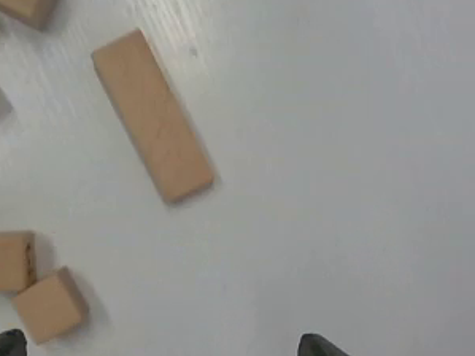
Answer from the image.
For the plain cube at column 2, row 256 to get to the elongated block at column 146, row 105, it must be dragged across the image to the right.
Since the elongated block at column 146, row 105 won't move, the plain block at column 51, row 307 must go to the right in the image to meet it.
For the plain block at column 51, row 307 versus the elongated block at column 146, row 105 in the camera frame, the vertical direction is down.
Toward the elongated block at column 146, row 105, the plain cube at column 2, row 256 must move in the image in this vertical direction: up.
